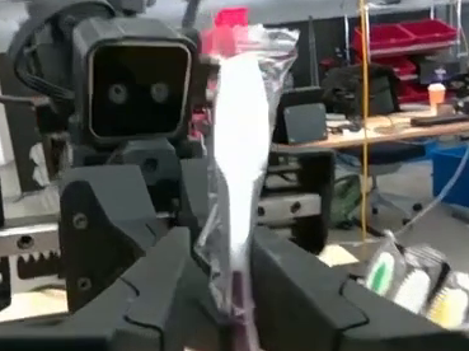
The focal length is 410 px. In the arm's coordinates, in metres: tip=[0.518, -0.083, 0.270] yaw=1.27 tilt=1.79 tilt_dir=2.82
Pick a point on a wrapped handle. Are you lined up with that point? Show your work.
Wrapped handle: at (230, 228)
Spot straight below the gripper: (218, 241)
Gap right in the image ≈ 0.003 m
Gap up in the image ≈ -0.006 m (as if seen from straight overhead; perspective puts the point's pixel above the landing spot)
Image right, in the arm's axes = (cos(yaw), sin(yaw)) = (cos(1.27), sin(1.27)) = (0.296, 0.955)
Image up, in the arm's axes = (-sin(yaw), cos(yaw)) = (-0.955, 0.296)
Move = gap right * image right + gap up * image up = 0.003 * (0.296, 0.955) + (-0.006) * (-0.955, 0.296) = (0.007, 0.001) m
Goal = tip + move = (0.518, -0.083) + (0.007, 0.001) = (0.525, -0.082) m
Distance to move = sqrt(0.007^2 + 0.001^2) = 0.007 m
Lined up (within 0.02 m)? 0.007 < 0.02, so yes
